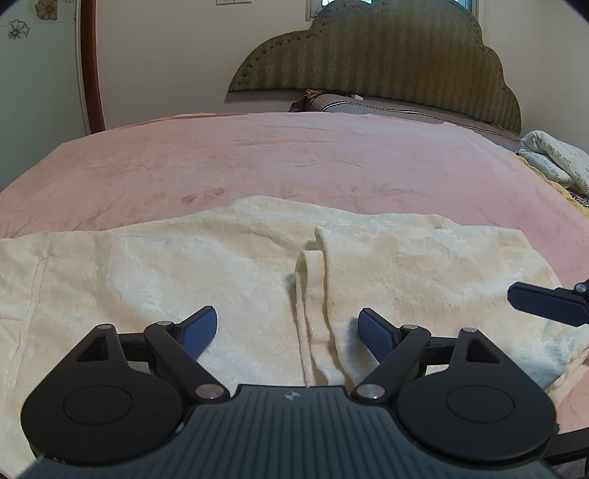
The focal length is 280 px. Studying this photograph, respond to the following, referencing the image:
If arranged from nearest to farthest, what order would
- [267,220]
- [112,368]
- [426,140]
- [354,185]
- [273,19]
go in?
[112,368]
[267,220]
[354,185]
[426,140]
[273,19]

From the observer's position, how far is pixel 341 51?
3.846ft

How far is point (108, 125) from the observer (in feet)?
4.098

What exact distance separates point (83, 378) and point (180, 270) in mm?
140

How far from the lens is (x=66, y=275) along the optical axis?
17.9cm

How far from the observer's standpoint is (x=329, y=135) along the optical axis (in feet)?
1.653

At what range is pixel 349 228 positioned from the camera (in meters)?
0.218

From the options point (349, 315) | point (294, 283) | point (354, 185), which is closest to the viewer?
point (349, 315)

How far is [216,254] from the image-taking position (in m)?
0.208

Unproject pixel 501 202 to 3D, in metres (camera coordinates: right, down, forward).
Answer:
(0.338, -0.077, 0.346)

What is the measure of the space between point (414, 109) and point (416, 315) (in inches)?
64.07

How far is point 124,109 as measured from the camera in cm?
122.2

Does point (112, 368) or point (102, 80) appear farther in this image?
point (102, 80)

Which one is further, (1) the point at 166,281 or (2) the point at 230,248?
(2) the point at 230,248

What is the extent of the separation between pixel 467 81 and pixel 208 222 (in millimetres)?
1976

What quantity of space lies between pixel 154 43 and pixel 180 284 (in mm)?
1535

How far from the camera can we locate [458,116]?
147.0 centimetres

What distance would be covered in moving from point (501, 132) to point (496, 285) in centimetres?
200.4

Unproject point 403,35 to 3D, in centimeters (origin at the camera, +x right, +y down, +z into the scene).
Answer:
(63.8, -121.0, 111.7)

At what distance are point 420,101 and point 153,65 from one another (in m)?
1.557

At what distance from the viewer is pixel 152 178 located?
32.8cm

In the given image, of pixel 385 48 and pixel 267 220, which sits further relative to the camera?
pixel 385 48

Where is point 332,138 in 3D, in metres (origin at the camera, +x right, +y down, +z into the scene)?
(0.079, -0.208, 0.484)
